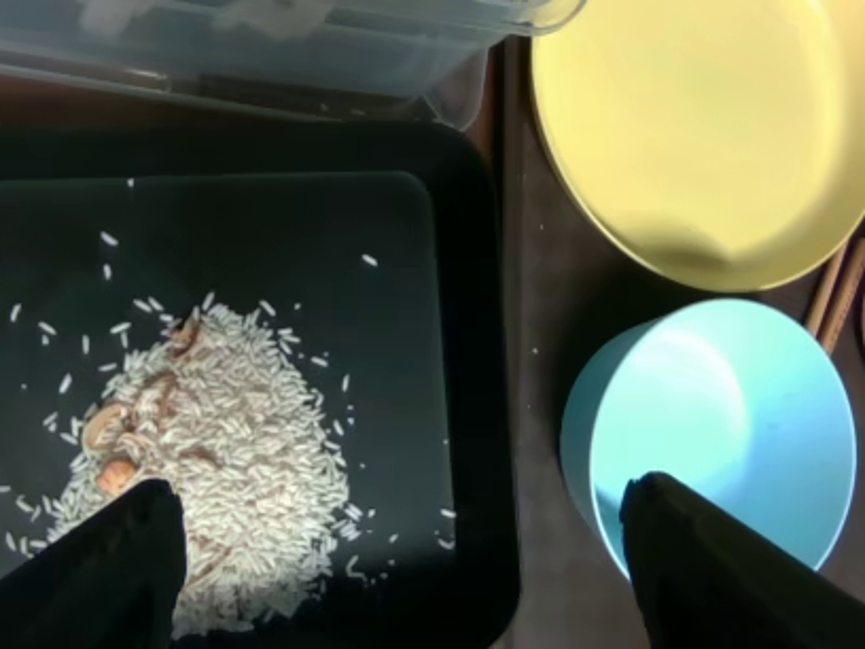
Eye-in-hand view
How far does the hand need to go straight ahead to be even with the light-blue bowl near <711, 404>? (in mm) 168 mm
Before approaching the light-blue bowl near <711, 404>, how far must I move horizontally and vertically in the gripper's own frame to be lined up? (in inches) right 5.3 in / down 4.3 in
